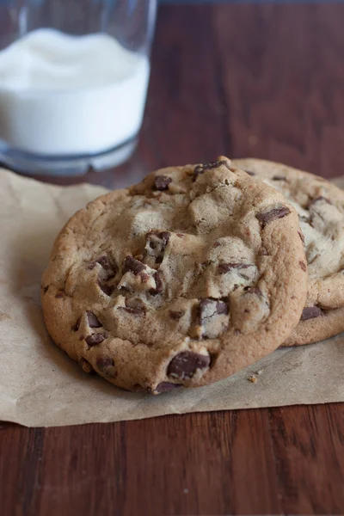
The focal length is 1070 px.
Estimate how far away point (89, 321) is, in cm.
37.8
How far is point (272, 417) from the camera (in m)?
0.367
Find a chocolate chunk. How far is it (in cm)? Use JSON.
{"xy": [187, 365], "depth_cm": 36.0}
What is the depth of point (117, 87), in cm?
49.7
